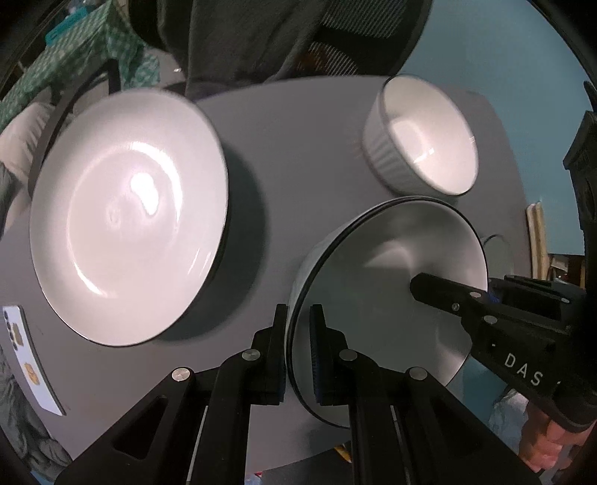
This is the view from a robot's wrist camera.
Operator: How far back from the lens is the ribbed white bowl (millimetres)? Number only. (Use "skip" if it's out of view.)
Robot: 199
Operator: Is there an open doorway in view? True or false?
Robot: false
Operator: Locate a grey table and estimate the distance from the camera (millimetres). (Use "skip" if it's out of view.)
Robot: (298,149), 181 millimeters
